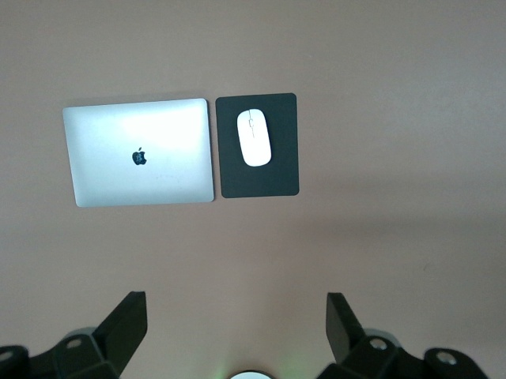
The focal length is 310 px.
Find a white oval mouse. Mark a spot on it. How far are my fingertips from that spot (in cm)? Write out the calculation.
Where the fingertips would meet: at (236, 308), depth ≈ 16.4 cm
White oval mouse: at (254, 138), depth ≈ 60.7 cm
Forward = object depth - fingertip depth = 60.7 - 16.4 = 44.3 cm
Right of the fingertips ≈ 0.9 cm
Down from the fingertips ≈ -17.0 cm
Total distance = √(forward² + right² + down²) = √(44.3² + 0.9² + (-17.0)²) = 47.5 cm
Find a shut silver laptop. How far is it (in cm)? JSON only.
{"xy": [140, 152], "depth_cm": 63.5}
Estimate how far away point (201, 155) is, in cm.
63.0
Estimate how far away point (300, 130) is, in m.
0.622
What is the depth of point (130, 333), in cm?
13.2
